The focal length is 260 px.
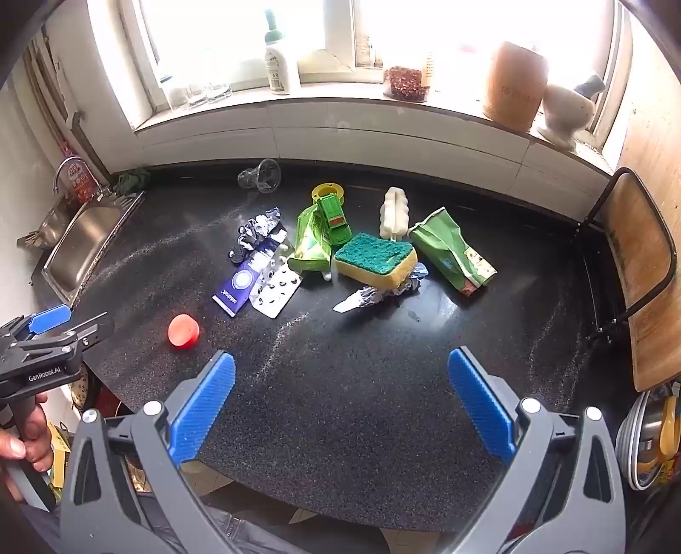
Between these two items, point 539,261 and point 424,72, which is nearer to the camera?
point 424,72

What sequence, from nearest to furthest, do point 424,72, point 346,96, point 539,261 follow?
point 424,72, point 346,96, point 539,261

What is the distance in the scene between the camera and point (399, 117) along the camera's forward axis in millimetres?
347

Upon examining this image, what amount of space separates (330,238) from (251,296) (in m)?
0.14

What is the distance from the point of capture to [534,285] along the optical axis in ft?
1.14

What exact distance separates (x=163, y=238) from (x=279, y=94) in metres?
0.37

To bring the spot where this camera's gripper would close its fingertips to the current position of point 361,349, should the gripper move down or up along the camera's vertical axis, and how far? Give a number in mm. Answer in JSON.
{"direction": "down", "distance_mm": 52}

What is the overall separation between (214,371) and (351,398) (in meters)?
0.23

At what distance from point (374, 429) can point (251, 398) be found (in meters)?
0.16

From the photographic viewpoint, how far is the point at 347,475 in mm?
239

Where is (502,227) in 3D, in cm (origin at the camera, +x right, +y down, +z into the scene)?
(29.5, -9.5, 41.1)

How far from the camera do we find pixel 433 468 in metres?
0.23

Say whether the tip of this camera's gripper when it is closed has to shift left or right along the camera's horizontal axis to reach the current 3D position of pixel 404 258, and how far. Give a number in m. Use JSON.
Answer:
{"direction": "right", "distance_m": 0.074}

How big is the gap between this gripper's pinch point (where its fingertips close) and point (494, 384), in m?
0.07

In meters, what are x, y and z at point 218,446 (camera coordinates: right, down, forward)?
(-0.159, 0.215, 0.257)

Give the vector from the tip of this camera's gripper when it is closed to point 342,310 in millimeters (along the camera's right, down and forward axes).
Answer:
(-1, 0, 172)

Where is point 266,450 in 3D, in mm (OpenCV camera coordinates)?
(-92, 208, 257)

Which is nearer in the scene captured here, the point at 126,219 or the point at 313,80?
the point at 313,80

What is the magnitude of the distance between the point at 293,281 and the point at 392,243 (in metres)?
0.15

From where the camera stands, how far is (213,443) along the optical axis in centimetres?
25.9

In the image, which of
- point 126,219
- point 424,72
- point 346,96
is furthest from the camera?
point 126,219

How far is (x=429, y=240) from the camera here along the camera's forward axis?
0.35 m

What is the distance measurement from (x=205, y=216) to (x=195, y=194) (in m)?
0.11

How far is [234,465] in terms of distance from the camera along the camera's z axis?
245 millimetres

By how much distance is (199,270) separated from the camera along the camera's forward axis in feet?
1.32

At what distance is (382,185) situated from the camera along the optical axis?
1.498 ft

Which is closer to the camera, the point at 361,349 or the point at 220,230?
the point at 361,349
